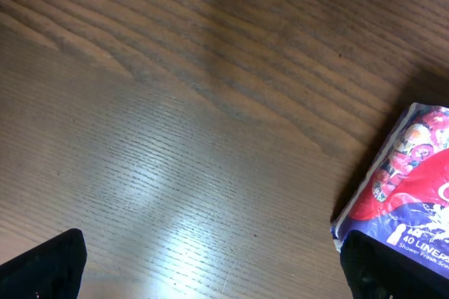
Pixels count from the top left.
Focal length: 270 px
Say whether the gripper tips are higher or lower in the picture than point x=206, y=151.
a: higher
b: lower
b
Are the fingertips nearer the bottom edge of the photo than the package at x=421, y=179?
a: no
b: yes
b
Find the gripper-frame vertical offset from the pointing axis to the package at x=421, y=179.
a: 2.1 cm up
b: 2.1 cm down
b
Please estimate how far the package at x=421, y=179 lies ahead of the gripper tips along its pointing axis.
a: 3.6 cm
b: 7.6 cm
b
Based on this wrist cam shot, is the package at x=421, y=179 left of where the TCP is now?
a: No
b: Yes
a
